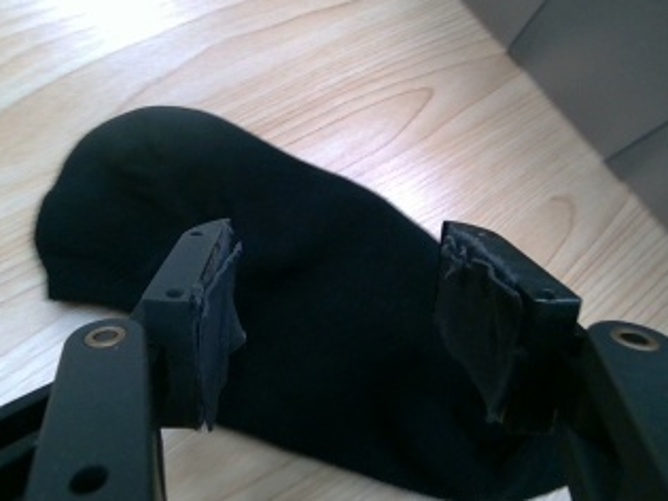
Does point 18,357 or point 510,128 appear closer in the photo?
point 18,357

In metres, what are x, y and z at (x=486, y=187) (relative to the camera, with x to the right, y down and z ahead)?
(0.054, -0.022, 0.171)

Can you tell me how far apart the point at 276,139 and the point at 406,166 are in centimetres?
4.7

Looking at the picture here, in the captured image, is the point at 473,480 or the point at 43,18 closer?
the point at 473,480

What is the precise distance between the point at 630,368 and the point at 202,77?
14.9 cm

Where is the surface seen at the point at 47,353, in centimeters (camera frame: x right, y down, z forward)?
(-7.8, 2.8, 11.9)

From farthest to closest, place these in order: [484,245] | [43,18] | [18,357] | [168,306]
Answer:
[43,18] → [18,357] → [484,245] → [168,306]

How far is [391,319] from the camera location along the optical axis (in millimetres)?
136

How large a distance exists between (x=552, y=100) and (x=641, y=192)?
0.156 ft

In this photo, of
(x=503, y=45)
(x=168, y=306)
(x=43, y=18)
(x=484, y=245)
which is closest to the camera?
(x=168, y=306)

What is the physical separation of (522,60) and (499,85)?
15mm

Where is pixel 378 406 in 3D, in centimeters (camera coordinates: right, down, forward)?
(1.2, 4.3, 12.8)

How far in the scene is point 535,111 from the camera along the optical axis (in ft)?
0.62

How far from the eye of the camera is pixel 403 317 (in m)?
0.14

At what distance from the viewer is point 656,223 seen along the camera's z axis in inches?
7.23

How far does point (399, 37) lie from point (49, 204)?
14.3 centimetres

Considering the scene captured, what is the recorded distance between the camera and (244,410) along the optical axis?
0.406 feet

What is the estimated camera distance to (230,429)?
4.89 inches

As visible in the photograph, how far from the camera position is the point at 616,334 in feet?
0.24

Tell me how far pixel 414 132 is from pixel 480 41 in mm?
57

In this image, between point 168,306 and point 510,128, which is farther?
point 510,128

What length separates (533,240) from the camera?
6.63 inches

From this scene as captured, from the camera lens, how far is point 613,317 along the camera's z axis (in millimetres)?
166
